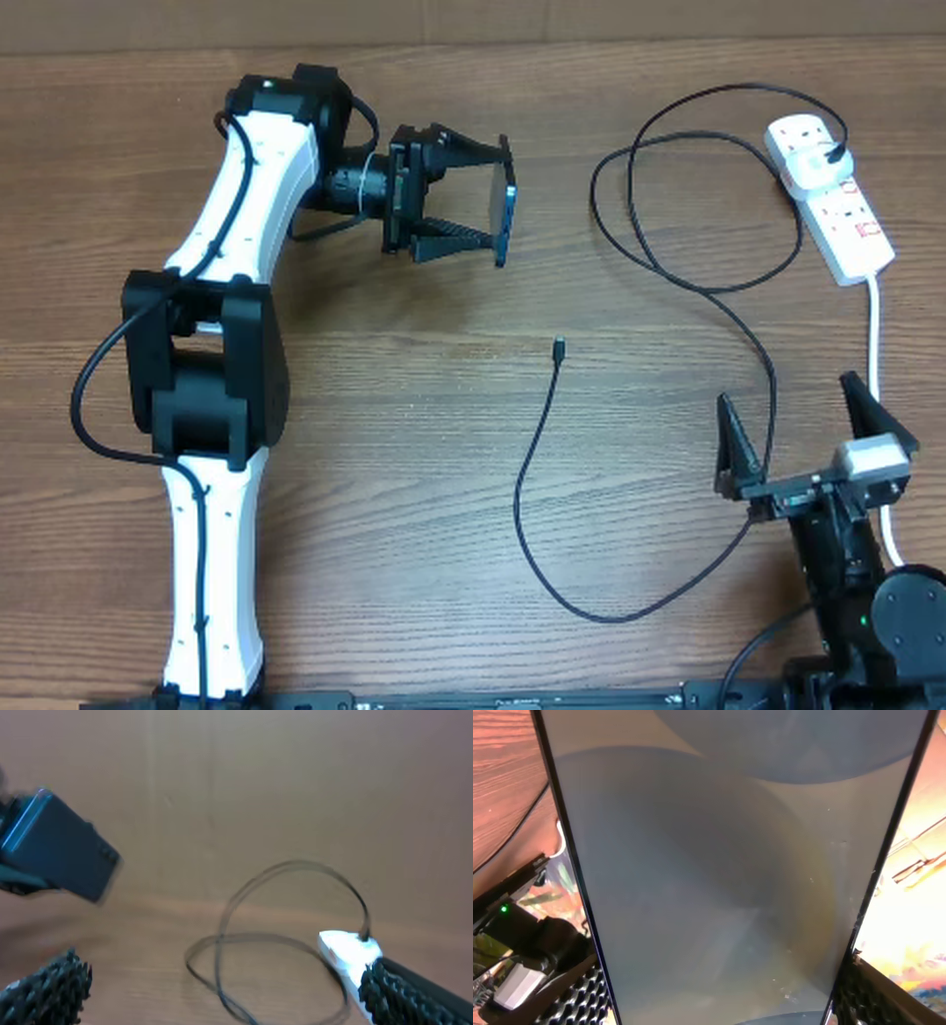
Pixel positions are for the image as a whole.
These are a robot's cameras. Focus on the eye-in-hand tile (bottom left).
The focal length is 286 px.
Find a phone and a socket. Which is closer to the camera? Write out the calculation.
Phone: pixel (60, 846), depth ≈ 31.1 cm
Socket: pixel (347, 952), depth ≈ 39.9 cm
Compare the depths: 31.1 < 39.9
Closer: phone
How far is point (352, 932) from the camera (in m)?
0.553
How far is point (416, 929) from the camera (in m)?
0.574
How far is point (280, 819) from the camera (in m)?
0.585
